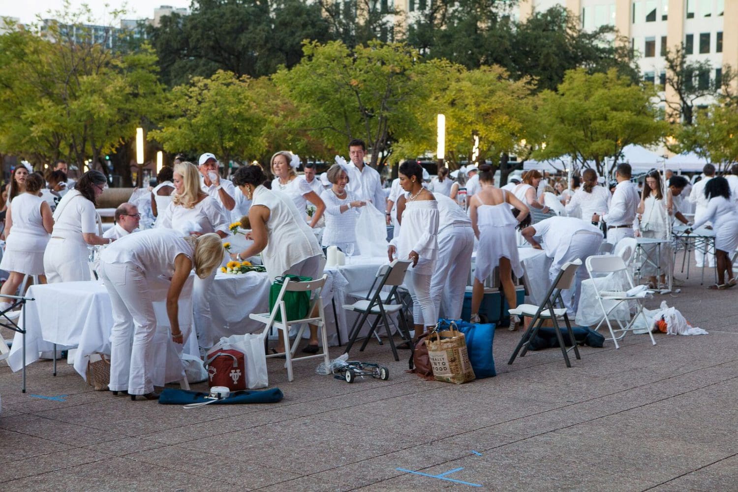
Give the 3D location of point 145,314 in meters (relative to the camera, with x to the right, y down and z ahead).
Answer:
(-1.60, 0.49, 6.69)

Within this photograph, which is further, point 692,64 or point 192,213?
point 692,64

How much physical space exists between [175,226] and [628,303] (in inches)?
216

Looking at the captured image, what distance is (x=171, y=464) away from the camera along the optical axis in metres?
5.23

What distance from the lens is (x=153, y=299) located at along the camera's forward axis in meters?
6.76

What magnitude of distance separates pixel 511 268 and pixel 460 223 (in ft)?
4.97

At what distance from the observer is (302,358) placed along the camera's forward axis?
26.0 feet

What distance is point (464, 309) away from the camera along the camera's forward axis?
10.3 meters

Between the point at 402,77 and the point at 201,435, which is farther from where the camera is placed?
the point at 402,77

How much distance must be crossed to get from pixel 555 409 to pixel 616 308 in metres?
4.50

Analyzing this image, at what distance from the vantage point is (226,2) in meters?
50.2

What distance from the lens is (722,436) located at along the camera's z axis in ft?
19.2

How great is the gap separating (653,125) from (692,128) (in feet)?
26.8

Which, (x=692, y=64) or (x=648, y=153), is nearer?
(x=648, y=153)

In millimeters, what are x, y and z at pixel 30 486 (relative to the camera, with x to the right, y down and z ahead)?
(-1745, 1241, 4801)

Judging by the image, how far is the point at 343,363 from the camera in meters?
7.85

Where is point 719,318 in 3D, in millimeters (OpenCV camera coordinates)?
(4270, 888, 11352)

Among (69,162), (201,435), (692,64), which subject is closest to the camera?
(201,435)

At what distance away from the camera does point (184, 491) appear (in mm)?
4730

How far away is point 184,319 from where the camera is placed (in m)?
7.19

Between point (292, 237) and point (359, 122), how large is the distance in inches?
739

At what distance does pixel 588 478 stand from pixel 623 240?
713cm

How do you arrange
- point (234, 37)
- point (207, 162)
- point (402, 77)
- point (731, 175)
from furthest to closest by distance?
point (234, 37) > point (402, 77) > point (731, 175) > point (207, 162)
